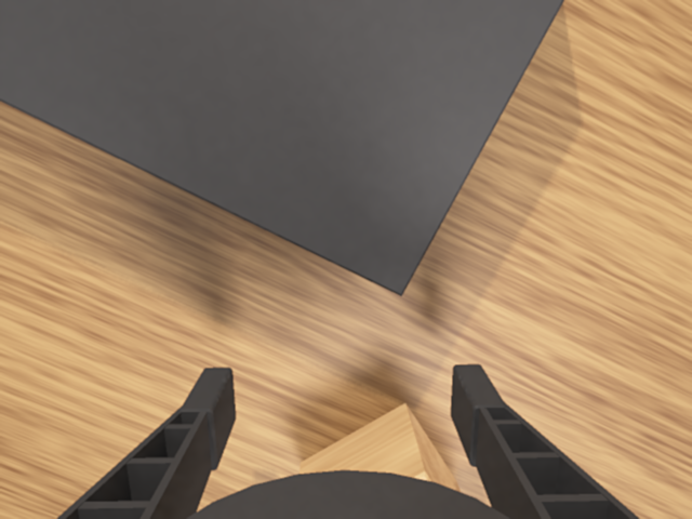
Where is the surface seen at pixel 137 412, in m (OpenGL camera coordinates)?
(-0.075, -0.055, -0.169)

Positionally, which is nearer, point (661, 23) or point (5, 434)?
point (661, 23)

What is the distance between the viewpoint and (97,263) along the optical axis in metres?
0.157

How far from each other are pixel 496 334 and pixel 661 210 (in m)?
0.068

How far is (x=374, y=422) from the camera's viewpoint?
17.0 cm

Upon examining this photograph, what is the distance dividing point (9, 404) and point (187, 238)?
9.0 centimetres

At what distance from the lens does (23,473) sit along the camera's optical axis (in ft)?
0.568

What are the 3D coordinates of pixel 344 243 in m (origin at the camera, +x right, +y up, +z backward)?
(0.000, 0.004, -0.128)

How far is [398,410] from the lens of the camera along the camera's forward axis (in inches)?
6.61

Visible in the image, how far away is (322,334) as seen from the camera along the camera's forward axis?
0.164 meters

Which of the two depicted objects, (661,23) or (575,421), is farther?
(575,421)

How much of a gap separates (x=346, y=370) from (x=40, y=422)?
0.112 m

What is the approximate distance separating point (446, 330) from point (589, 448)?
2.90 inches

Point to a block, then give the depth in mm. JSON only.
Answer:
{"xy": [386, 451], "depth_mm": 151}

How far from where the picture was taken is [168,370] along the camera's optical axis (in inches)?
6.52

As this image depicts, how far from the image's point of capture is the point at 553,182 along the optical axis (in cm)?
15.5

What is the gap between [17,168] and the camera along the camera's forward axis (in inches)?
5.90

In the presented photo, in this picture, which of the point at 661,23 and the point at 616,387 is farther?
the point at 616,387
